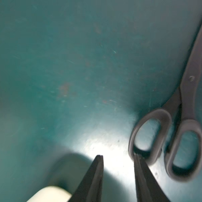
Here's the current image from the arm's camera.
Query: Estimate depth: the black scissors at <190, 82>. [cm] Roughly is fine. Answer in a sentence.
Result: The black scissors at <190, 82> sits about 11 cm away.
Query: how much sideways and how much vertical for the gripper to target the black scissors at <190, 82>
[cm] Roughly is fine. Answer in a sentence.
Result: The offset is 7 cm right and 5 cm up.
